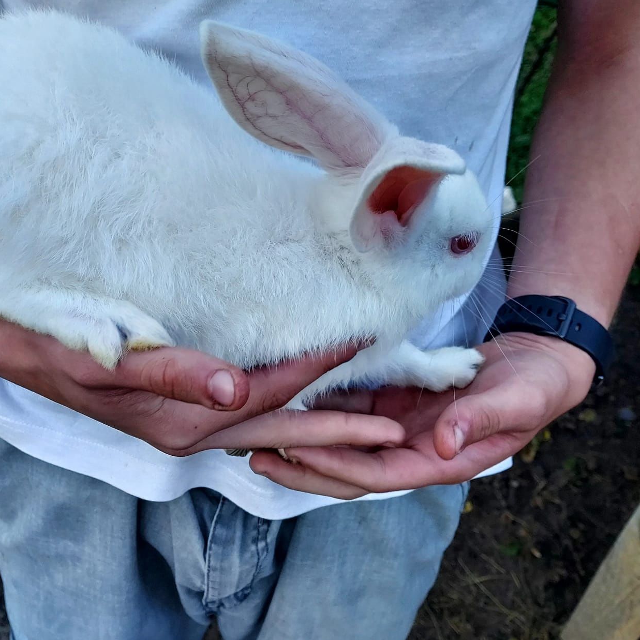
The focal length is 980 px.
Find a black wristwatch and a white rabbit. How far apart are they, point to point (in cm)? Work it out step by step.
Black wristwatch: pixel (556, 326), depth ~ 55.2 cm
White rabbit: pixel (178, 197), depth ~ 46.4 cm
Offset in the image plane ~ 21.8 cm
Depth offset = 55.2 - 46.4 = 8.8 cm
Distance = sqrt(offset in the image plane**2 + depth offset**2) = sqrt(21.8**2 + 8.8**2) = 23.5 cm
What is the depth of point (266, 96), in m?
0.45
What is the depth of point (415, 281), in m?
0.50
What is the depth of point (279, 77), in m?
0.43
